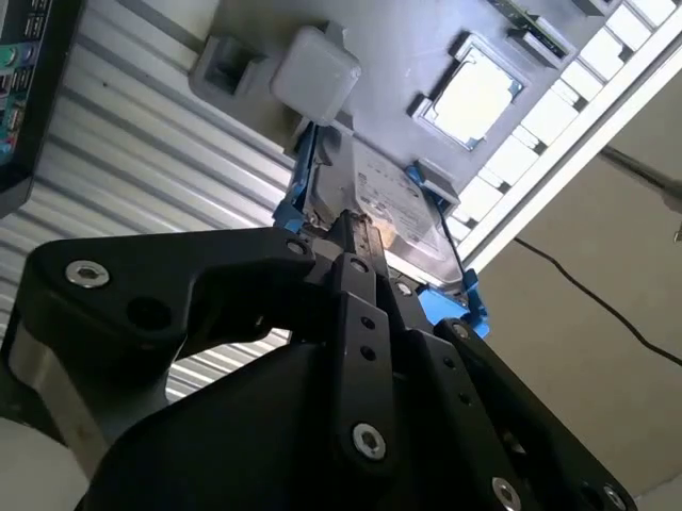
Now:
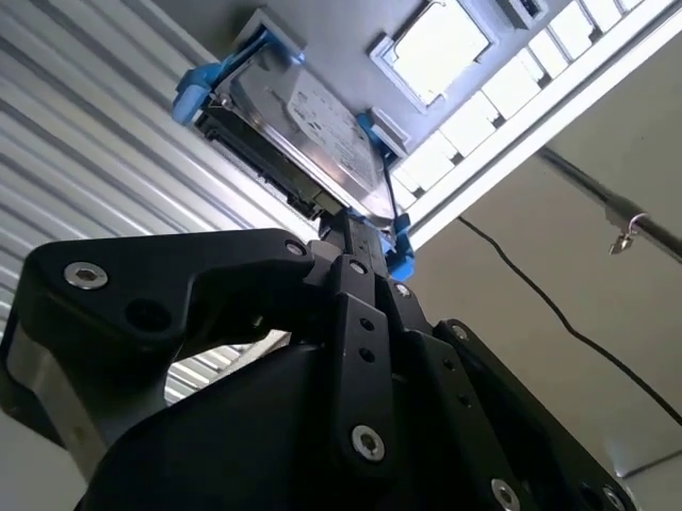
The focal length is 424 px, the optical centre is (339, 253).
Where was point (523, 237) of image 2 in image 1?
[576, 215]
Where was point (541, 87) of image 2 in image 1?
[579, 111]
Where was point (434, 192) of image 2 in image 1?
[486, 221]
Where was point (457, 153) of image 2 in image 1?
[504, 182]
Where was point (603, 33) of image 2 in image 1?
[634, 51]
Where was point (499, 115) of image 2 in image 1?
[540, 142]
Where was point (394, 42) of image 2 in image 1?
[433, 101]
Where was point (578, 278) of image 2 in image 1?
[641, 247]
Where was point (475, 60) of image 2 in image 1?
[511, 102]
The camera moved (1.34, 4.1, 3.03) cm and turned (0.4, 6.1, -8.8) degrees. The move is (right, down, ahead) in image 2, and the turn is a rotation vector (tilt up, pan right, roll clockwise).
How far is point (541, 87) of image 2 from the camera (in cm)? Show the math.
Match in image 1: (579, 111)
Lens distortion: small
Without the rotation = (579, 111) rotated by (-0.4, -6.1, 8.8) degrees = (540, 155)
Disparity in y = 155 - 87 = 68 px
Pixels from centre = 155 - 253 = -98 px
Depth = (focal length * move down - pixels from centre * move ahead) / disparity = (424 * 4.1 - (-98) * 3.03) / 68 = (1738.4 - (-296.94)) / 68 = 2035.34 / 68 = 29.9 cm
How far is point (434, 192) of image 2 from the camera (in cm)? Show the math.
Match in image 1: (486, 221)
Lens distortion: small
Without the rotation = (486, 221) rotated by (-0.4, -6.1, 8.8) degrees = (440, 244)
Disparity in y = 244 - 192 = 52 px
Pixels from centre = 244 - 253 = -9 px
Depth = (focal length * move down - pixels from centre * move ahead) / disparity = (424 * 4.1 - (-9) * 3.03) / 52 = (1738.4 - (-27.27)) / 52 = 1765.67 / 52 = 34.0 cm
